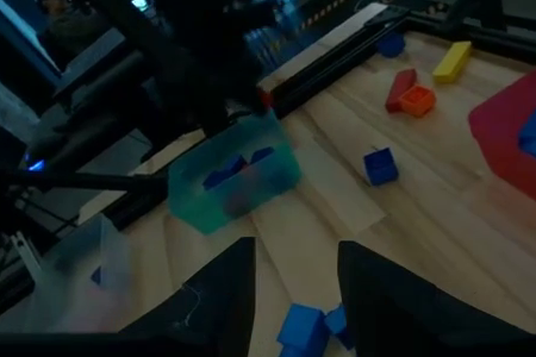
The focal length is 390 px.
Prompt: Compared with the jaws, is the orange cube at (418,98) on the left or the right? Tell me briefly.
Response: Right!

Prompt: How far is the blue cube at (381,168) from my fingertips, in cm? Tell me briefly.
Response: 35.6 cm from the fingertips.

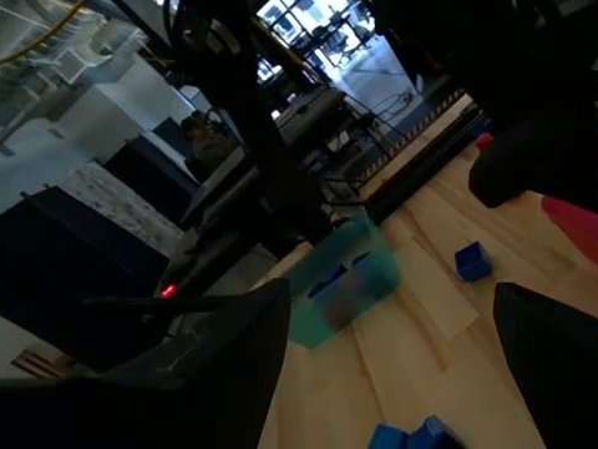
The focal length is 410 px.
Prompt: Compared with the jaws, is the blue cube at (472,261) on the left or the right? Tell me briefly.
Response: Right!

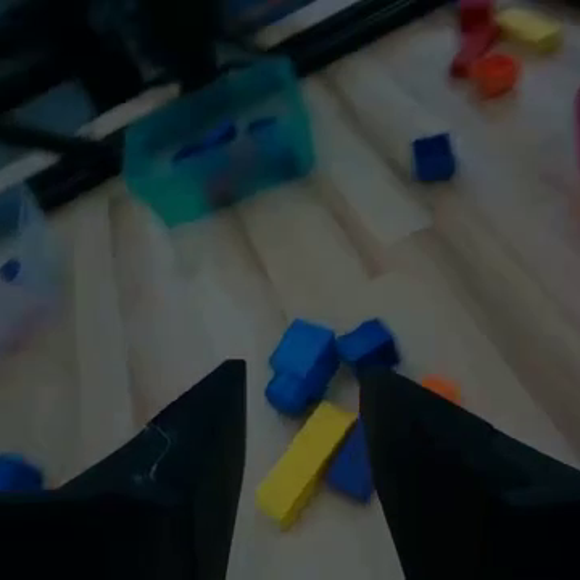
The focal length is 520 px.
Prompt: Compared with the jaws, is the blue cube at (432,147) on the left or the right? Tell me briefly.
Response: Right!

